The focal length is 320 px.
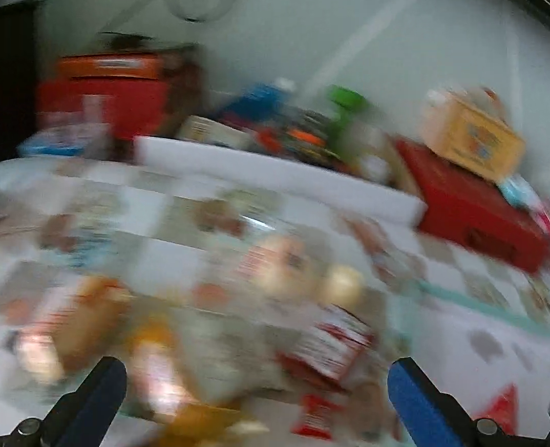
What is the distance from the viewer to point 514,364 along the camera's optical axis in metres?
0.252

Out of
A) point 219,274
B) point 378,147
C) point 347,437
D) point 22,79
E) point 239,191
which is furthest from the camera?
point 378,147

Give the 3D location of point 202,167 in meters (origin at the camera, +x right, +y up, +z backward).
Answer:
(-0.097, 0.077, -0.415)

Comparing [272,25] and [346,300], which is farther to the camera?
[272,25]

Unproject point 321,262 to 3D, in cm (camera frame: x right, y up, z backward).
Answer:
(4.7, -4.0, -31.7)

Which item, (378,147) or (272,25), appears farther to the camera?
(378,147)

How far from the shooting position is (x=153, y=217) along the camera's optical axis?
31.5 centimetres

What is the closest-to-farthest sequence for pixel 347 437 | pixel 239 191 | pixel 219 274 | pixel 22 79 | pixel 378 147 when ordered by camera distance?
1. pixel 347 437
2. pixel 219 274
3. pixel 239 191
4. pixel 22 79
5. pixel 378 147

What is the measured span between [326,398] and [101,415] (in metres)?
0.174

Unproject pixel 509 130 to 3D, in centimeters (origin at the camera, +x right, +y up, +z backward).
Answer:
(49.0, 21.6, -50.6)

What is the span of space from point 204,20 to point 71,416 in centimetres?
70.9

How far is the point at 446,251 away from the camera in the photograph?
0.385m

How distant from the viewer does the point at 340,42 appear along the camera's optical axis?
1.879ft

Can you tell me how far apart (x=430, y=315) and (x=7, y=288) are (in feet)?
1.375

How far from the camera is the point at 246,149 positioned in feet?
1.747

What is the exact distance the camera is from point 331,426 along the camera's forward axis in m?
0.185

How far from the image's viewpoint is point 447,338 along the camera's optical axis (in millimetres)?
268

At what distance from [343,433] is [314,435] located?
30 mm

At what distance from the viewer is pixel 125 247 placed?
0.915 feet

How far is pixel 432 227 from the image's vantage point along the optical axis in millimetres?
474

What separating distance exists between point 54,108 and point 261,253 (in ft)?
1.850

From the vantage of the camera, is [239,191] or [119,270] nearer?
[119,270]

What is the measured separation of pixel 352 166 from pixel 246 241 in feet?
1.073
